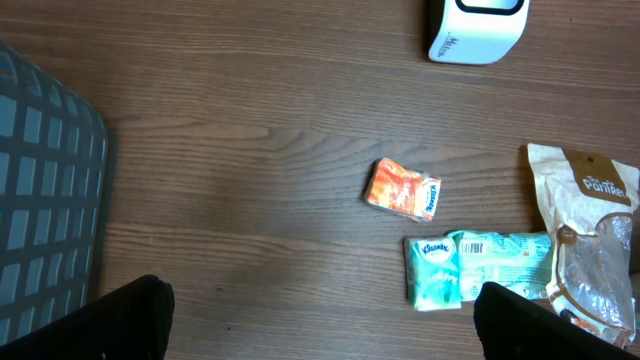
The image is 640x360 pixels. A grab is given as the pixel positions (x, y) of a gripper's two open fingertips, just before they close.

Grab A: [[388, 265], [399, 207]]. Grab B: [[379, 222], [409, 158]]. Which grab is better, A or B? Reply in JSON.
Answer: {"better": "B", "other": "finger_hits_object"}

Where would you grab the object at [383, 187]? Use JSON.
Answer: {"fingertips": [[389, 221], [407, 161]]}

